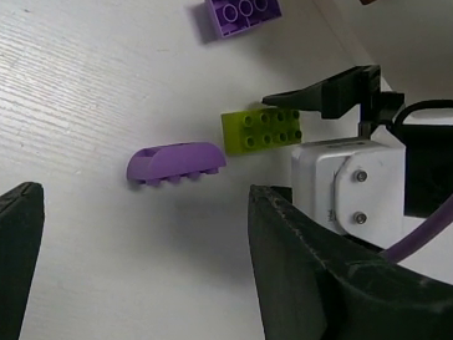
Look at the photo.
If the curved purple brick at (173, 163) were mistakenly moved to exactly where the lime brick at (260, 130) is, would it shift to the right or left? Right.
Rotating the picture 90 degrees counterclockwise, which would sit farther left, the curved purple brick at (173, 163) or the upturned purple brick at (243, 9)? The upturned purple brick.
If this photo were turned upside down, which would then appear lower in it: the curved purple brick at (173, 163) or the upturned purple brick at (243, 9)? The upturned purple brick.
Sweeping your eyes across this photo in one direction, from which side, right or left, should you start so that the curved purple brick at (173, 163) is seen before the lime brick at (260, 130)? Left.
